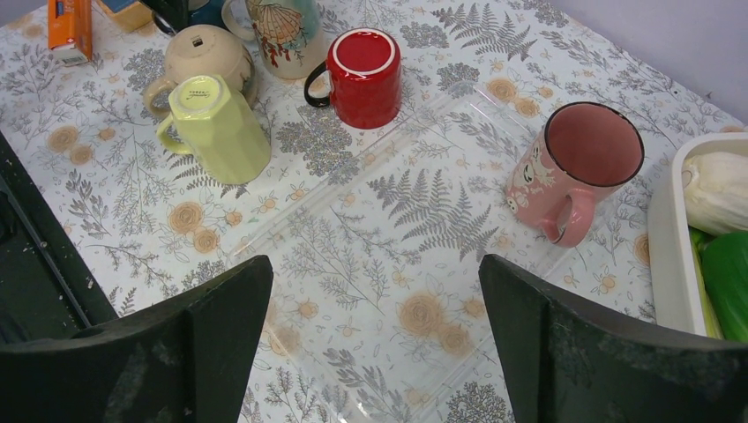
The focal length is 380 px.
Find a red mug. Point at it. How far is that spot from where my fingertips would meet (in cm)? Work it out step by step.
Where the fingertips would meet: at (375, 262), depth: about 14.9 cm
Red mug: at (362, 62), depth: about 41.7 cm
Forward = object depth - fingertip depth = 41.7 - 14.9 = 26.8 cm
Right of the fingertips: about -1.6 cm
Down from the fingertips: about -18.7 cm
Straight-line distance = sqrt(forward^2 + right^2 + down^2) = sqrt(26.8^2 + (-1.6)^2 + (-18.7)^2) = 32.7 cm
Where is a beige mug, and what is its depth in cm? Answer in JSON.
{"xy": [206, 52], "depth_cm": 42.2}
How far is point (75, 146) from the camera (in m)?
0.483
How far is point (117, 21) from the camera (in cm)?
53.9
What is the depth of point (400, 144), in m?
0.474
